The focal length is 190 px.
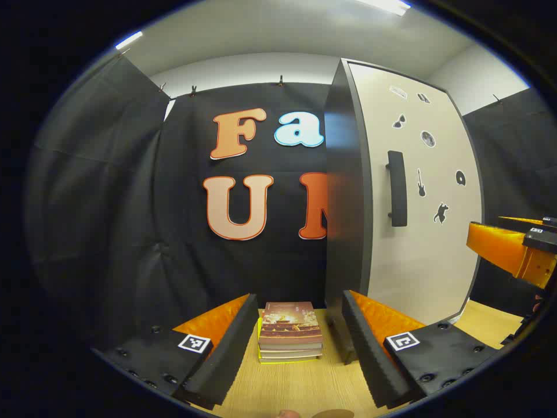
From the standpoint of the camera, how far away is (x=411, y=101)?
30.1cm

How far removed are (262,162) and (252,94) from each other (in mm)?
511

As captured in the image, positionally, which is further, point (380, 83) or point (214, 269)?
point (214, 269)

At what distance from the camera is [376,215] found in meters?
0.30

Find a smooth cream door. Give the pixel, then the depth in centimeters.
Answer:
[427,233], 29.1 centimeters

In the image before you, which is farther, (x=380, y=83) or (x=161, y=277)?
(x=161, y=277)

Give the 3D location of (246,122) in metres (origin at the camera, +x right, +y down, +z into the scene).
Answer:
(-0.175, -0.510, 0.867)

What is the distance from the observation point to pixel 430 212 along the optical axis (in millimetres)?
292

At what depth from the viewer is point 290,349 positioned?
400 millimetres

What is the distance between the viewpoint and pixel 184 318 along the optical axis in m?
0.79

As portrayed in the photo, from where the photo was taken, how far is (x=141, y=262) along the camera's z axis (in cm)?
68.5

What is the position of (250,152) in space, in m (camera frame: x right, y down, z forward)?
(-0.141, -0.308, 0.859)

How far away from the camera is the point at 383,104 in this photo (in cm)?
30.3

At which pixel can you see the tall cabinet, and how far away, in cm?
(386, 198), 29.7 cm

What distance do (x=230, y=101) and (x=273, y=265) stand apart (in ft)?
3.40

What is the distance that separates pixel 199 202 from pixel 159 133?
0.58 m

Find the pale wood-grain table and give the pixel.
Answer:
(304,389)

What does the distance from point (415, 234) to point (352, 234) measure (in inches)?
5.34

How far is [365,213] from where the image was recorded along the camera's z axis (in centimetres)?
30.1

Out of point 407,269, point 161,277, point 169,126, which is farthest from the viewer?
point 169,126
